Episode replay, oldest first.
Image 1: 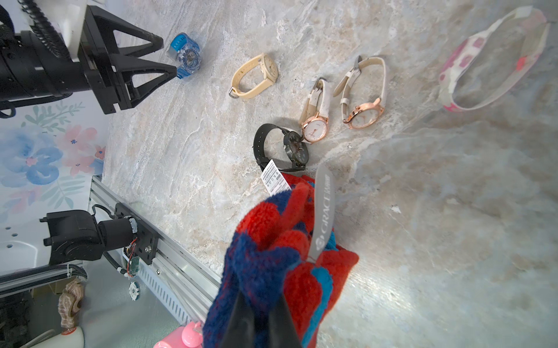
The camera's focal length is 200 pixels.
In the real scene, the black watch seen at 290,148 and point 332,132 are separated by 5.3 cm, point to point.
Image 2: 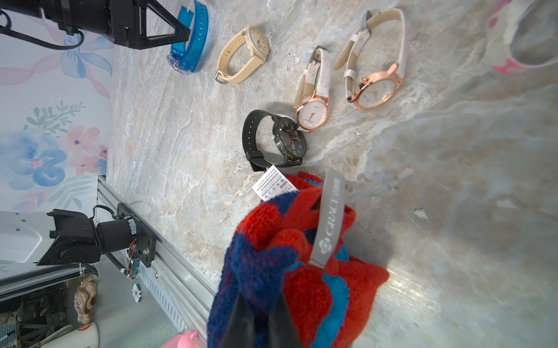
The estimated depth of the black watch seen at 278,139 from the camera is 17.5 cm.
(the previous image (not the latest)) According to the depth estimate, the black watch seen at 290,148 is 22.7 cm from the camera.
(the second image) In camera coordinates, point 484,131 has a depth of 12.6 cm.
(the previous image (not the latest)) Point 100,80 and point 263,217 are 25.1 cm apart.
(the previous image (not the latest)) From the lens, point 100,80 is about 21.5 cm away.
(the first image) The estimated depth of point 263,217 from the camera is 8.4 cm.
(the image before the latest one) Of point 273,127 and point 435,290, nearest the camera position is point 435,290.
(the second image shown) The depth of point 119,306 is 51.7 cm.
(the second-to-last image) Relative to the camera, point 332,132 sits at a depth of 23.1 cm.
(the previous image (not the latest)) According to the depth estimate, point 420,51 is 18.7 cm from the camera.
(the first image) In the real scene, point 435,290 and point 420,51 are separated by 20.8 cm, point to point.
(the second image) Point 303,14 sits 20.0 cm from the camera.
